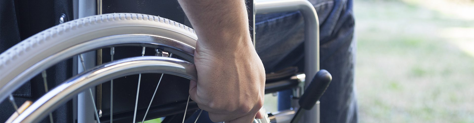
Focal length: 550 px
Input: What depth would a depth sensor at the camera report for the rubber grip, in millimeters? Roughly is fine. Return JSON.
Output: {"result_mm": 1054}
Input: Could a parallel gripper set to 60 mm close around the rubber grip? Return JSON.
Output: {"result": true}
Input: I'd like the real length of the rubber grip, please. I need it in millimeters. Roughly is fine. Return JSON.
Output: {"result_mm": 85}
